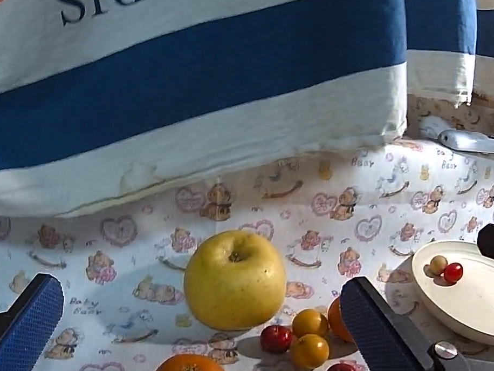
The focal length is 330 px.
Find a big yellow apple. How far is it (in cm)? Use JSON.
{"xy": [234, 280], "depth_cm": 23.5}
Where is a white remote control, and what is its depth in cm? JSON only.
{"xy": [462, 141], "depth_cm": 30.1}
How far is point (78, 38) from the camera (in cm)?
21.1
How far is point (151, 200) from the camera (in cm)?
30.3
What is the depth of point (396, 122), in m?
0.184
